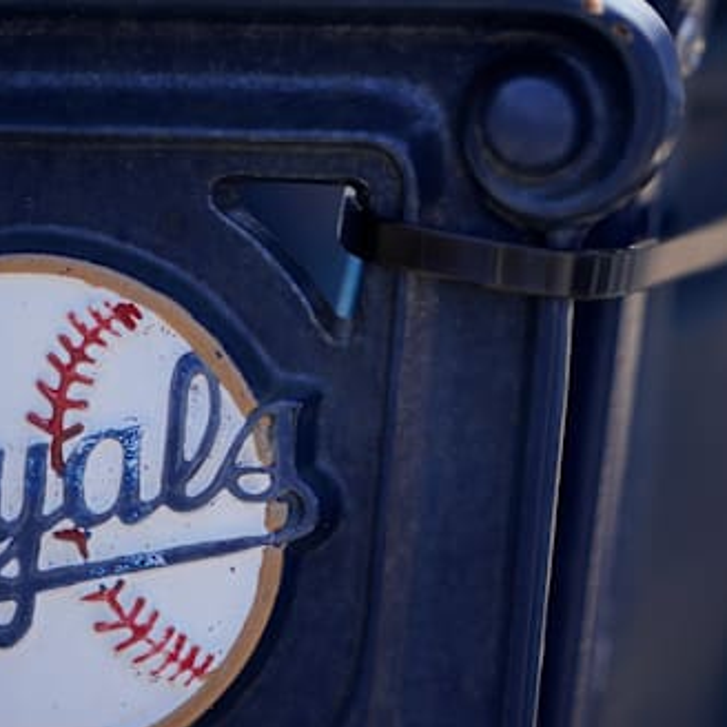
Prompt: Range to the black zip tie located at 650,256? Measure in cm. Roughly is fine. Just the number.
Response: 61

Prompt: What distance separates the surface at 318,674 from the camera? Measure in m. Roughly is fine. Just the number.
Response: 0.62

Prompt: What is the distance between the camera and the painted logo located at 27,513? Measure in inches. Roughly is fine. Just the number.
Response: 23

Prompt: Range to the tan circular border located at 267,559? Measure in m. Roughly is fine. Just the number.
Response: 0.60

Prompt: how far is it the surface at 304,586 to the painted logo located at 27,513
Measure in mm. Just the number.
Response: 70

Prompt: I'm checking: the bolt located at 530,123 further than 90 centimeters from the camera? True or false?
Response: False.

